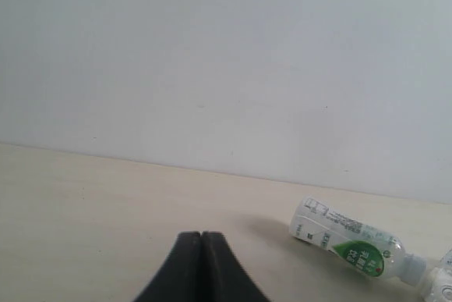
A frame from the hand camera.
Query: What gripper opening do I need for the bottle at (371, 249)? Measure in metres. Leave out the unit.
Result: 0.056
Query: What's the camera's distance to the bottle at (371, 249)? Measure in metres. Leave out the unit.
Result: 0.510
